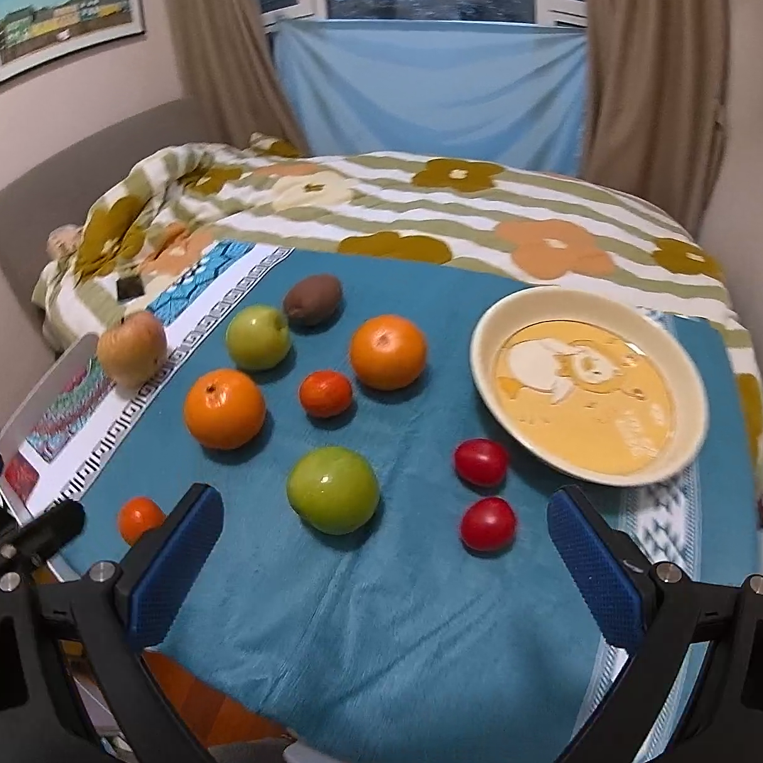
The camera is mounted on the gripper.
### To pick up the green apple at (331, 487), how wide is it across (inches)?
2.0 inches

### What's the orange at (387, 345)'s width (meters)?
0.056 meters

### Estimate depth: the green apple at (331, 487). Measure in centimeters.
20.2 centimeters

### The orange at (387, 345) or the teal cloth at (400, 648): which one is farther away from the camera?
the orange

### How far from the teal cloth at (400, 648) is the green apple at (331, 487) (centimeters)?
10.1 centimeters

